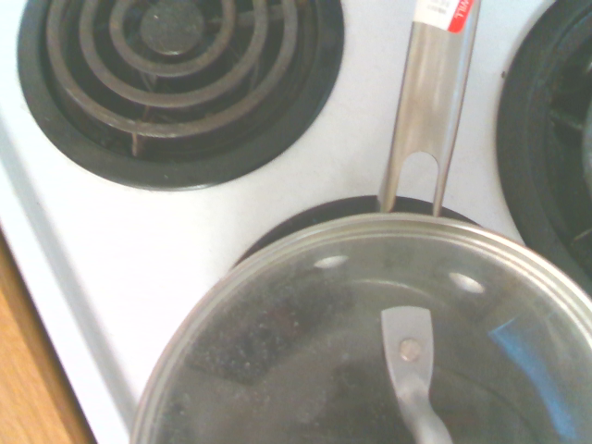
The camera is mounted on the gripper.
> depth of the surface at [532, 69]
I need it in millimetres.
About 319 millimetres from the camera.
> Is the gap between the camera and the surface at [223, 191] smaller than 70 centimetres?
yes
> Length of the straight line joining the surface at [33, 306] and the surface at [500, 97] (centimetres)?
Best guess: 28.2 centimetres.
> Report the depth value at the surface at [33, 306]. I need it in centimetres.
30.4 centimetres or so.
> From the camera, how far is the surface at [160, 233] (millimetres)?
Roughly 310 millimetres.
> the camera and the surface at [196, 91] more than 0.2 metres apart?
yes
